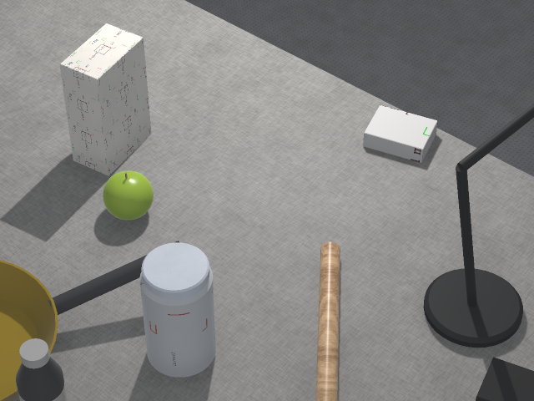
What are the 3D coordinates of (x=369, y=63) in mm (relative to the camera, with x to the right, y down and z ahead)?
(271, -363, 3450)

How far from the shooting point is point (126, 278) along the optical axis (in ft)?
5.148

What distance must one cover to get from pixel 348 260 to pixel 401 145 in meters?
0.210

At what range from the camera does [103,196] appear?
169.3 cm

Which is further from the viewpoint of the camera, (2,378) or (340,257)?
(340,257)

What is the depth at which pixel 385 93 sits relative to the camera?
3.362 meters

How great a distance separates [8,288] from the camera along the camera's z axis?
1.605 metres

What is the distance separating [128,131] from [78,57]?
0.138 metres

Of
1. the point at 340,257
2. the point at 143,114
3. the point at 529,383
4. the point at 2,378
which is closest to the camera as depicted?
the point at 529,383

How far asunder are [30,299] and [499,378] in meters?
0.570

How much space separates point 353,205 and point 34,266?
42.5 cm

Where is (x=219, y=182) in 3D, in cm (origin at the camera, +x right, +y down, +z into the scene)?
(-6.4, -2.4, 176.6)

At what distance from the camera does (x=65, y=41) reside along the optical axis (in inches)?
78.18

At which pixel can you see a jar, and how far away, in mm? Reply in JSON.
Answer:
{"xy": [178, 309], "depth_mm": 1439}

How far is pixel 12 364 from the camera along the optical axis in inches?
60.63

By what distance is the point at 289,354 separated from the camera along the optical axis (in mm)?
1556

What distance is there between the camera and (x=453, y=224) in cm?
171.0
